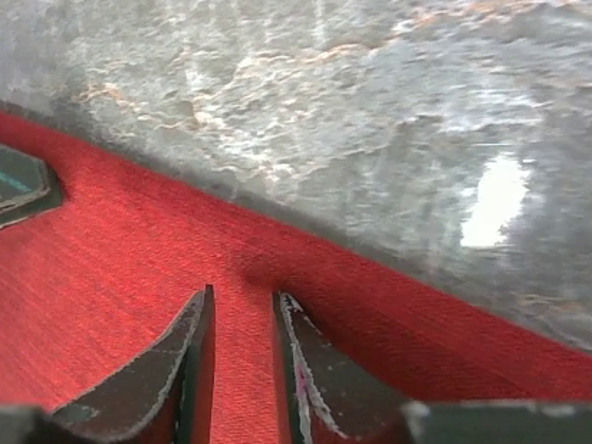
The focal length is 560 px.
### Depth reading at the spot at 424,42? I need it in centimeters. Leave out the unit.
12.4

### Depth reading at the spot at 28,59? I need it in centimeters. Leave out the unit.
22.6

### Depth reading at the spot at 378,79? I need it in centimeters. Leave out the unit.
13.1

### Depth reading at the spot at 98,401? I need it in centimeters. Leave out the unit.
7.8

### Depth reading at the spot at 332,331? I need it in centimeters. Leave out the unit.
13.8

